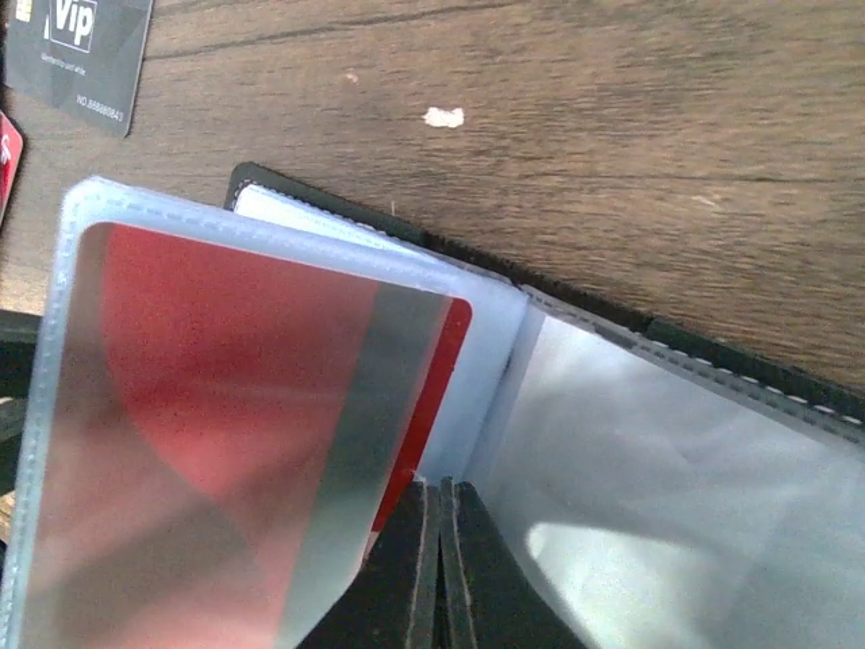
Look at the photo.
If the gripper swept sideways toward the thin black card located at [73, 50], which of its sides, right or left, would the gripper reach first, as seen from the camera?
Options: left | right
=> right
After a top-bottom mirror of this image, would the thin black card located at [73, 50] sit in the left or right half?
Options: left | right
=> left
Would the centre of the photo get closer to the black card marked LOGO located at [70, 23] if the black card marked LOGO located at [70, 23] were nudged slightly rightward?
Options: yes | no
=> yes
